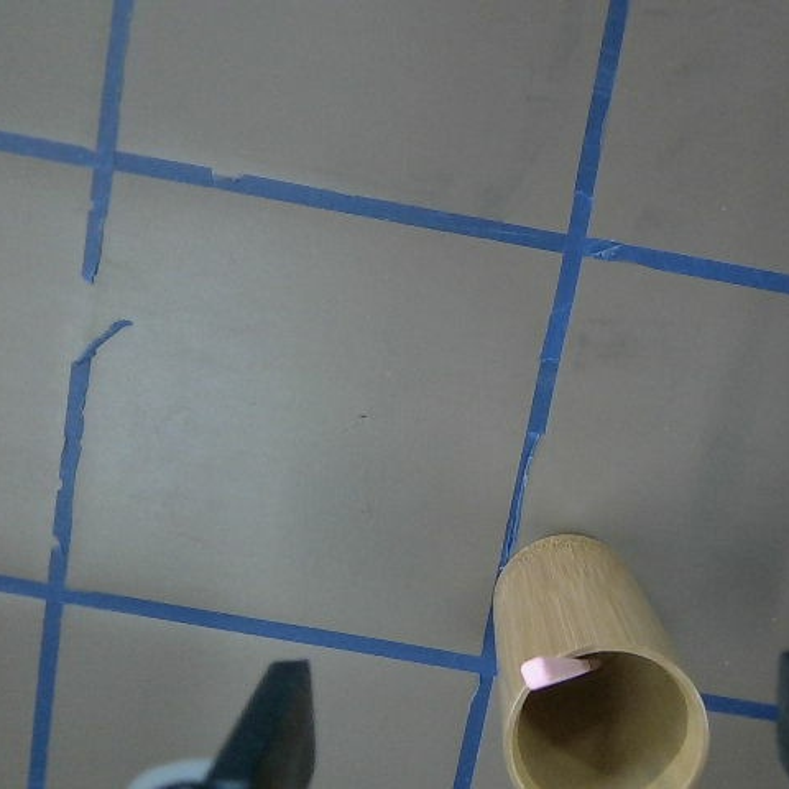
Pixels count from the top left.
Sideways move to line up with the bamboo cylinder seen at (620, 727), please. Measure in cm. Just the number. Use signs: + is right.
5.2
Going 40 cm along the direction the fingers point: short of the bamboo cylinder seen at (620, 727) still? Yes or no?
no
